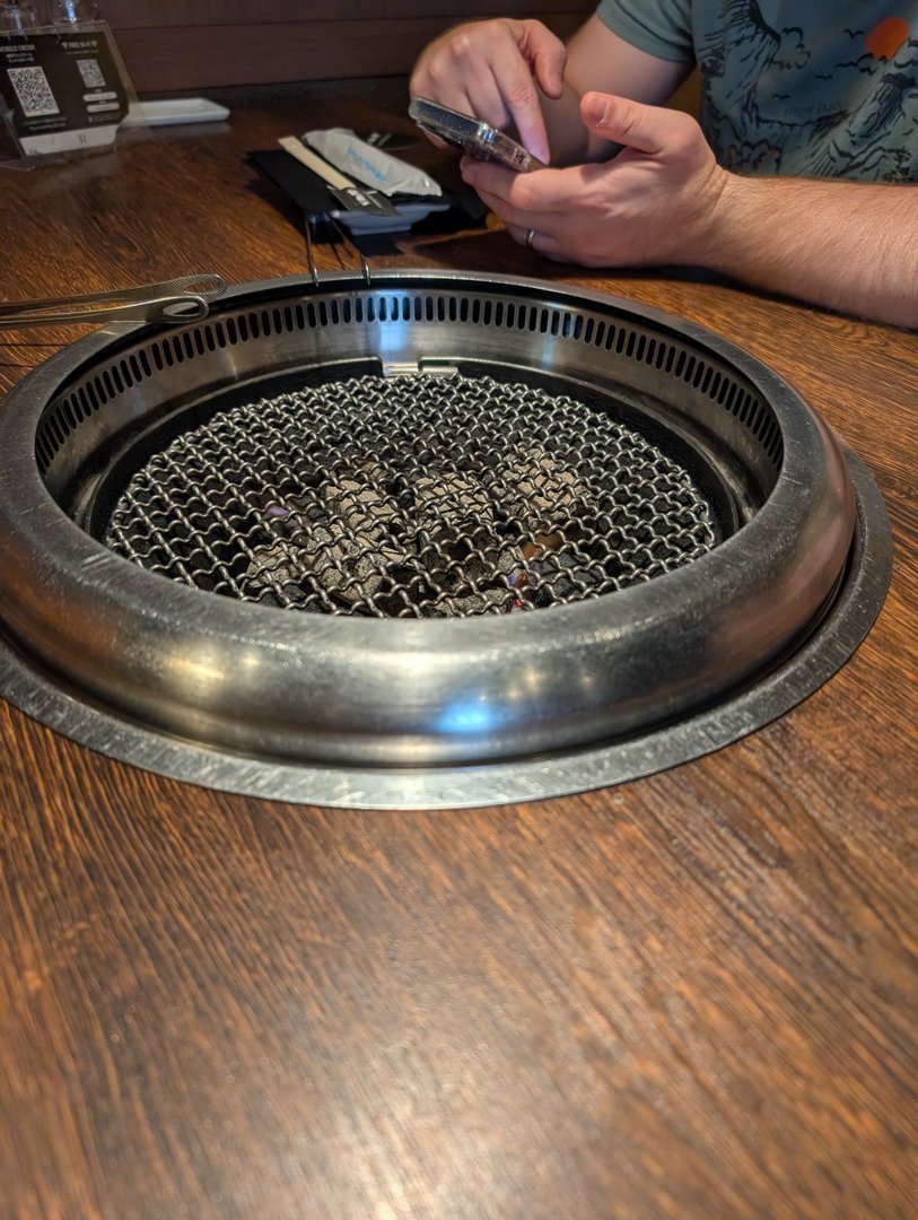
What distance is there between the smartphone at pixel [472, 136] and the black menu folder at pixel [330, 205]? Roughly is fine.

Around 12 centimetres.

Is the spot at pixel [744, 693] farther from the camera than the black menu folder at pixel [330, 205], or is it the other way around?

The black menu folder at pixel [330, 205].

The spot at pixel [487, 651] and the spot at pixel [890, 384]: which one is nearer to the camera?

The spot at pixel [487, 651].

